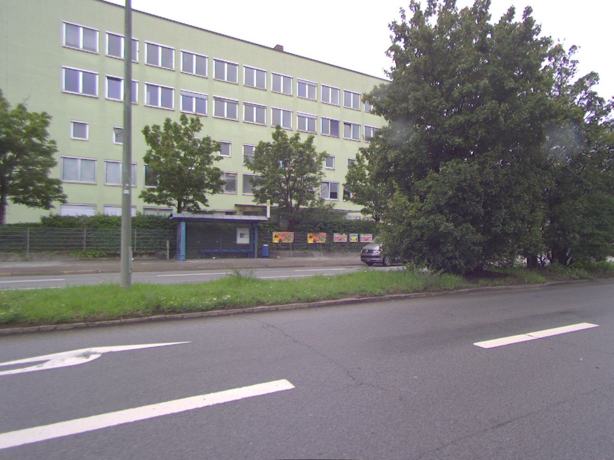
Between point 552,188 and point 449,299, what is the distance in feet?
24.5

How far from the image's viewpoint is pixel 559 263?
43.3ft

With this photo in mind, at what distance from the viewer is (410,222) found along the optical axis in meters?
10.4

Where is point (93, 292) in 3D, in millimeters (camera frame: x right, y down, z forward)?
(-3676, 1036, 6616)

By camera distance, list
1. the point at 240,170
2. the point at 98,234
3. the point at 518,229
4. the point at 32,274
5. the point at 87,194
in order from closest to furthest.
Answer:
the point at 518,229 < the point at 32,274 < the point at 98,234 < the point at 87,194 < the point at 240,170

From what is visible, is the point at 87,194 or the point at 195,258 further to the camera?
the point at 87,194

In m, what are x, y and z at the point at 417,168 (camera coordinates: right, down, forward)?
(3.21, -1.73, 10.88)

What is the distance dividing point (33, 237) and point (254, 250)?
11.8 metres

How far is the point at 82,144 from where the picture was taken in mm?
29390

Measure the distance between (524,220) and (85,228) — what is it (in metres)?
21.3

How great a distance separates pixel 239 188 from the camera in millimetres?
35289

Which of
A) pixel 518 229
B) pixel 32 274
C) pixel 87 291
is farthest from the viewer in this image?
pixel 32 274

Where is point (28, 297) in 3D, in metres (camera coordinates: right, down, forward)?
(-4.38, 1.02, 6.06)

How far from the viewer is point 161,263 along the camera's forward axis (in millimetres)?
18557

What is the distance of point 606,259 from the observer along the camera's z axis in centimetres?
1577

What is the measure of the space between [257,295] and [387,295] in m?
3.01

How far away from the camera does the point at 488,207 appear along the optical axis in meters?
10.6

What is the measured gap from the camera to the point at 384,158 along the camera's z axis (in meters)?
11.4

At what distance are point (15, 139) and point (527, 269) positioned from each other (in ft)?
73.5

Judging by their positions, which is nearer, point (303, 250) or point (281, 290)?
point (281, 290)

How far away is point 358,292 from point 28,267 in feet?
48.7

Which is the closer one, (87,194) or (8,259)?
(8,259)

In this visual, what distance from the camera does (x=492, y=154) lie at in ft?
32.0
